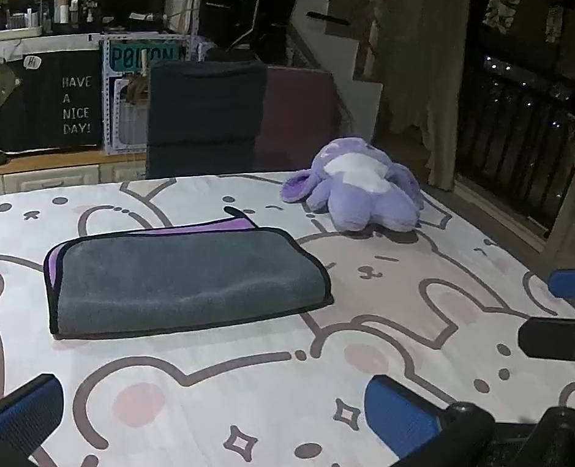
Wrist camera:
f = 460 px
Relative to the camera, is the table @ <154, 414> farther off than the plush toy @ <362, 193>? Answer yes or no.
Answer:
no
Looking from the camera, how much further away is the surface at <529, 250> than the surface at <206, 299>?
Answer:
Something like 2.12 m.
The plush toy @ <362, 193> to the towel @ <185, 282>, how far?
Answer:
roughly 0.31 m
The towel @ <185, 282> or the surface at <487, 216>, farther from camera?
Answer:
Farther: the surface at <487, 216>
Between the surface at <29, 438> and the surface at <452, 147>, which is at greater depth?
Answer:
It would be the surface at <452, 147>.
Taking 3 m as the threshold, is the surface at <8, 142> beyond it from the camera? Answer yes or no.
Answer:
no
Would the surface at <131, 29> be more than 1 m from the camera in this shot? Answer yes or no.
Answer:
yes
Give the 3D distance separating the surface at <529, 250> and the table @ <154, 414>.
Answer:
I'd say 2.77 m.
